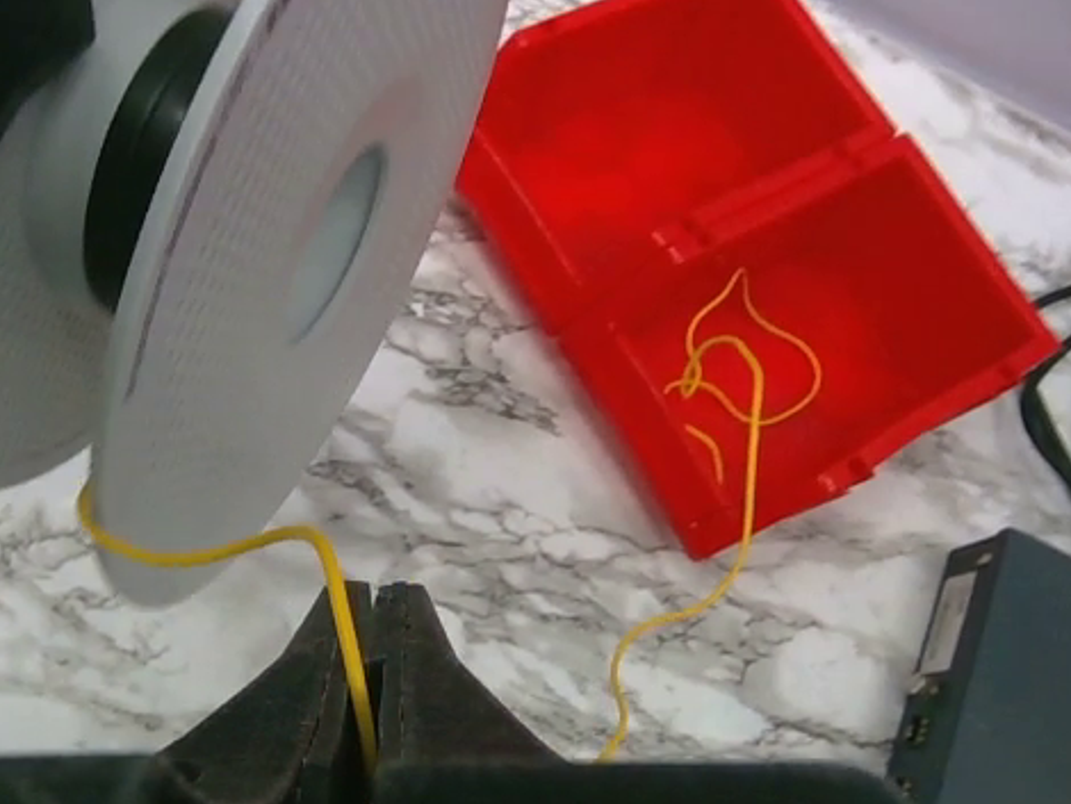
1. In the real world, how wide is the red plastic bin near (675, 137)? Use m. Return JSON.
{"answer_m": 0.181}
